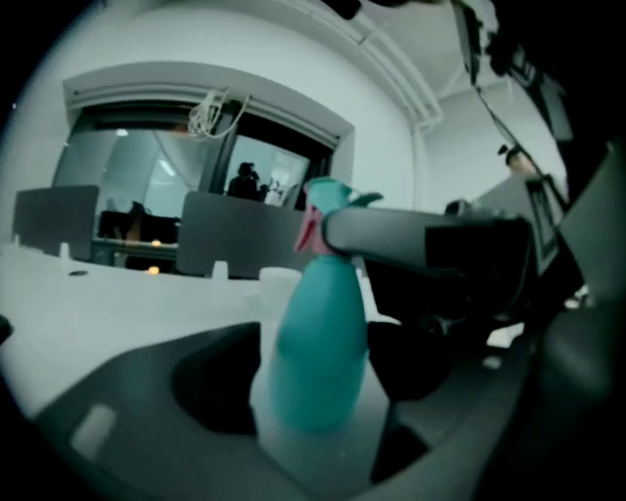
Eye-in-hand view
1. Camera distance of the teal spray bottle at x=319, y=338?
Depth: 76 mm.
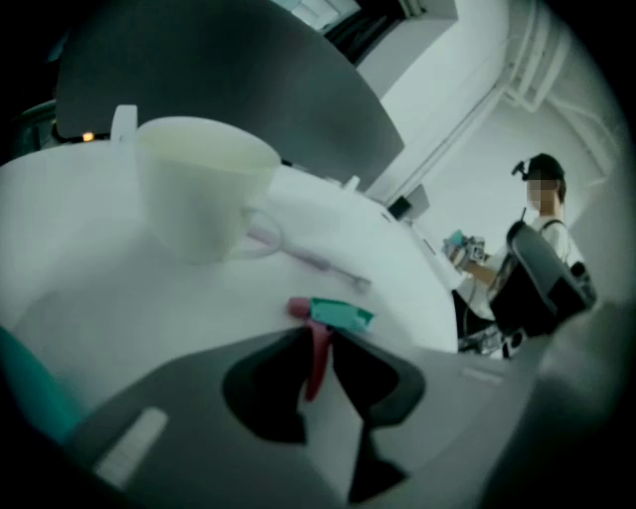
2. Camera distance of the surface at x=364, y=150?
Depth: 363 mm.
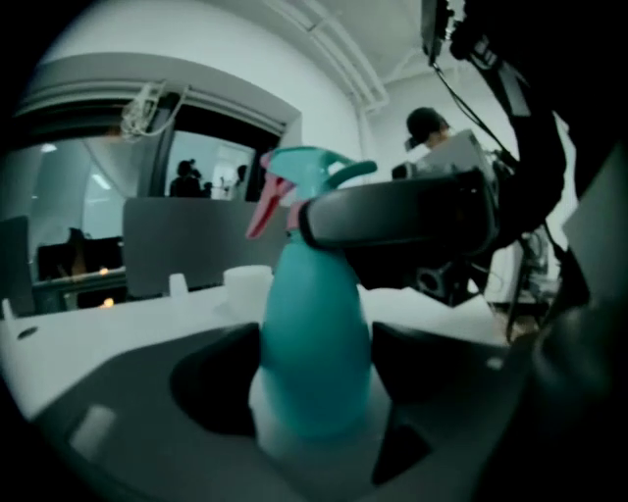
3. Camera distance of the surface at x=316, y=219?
Depth: 75 mm.
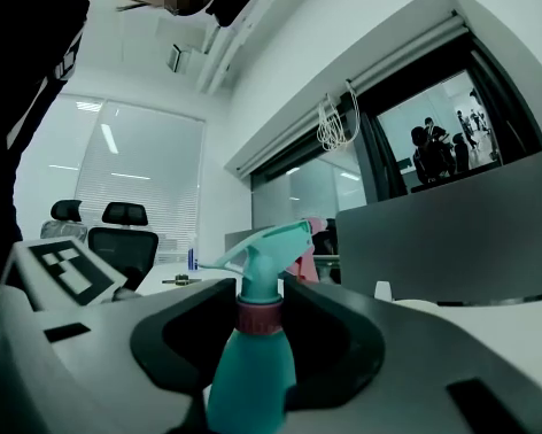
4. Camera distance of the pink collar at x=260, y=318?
Depth: 93 mm.
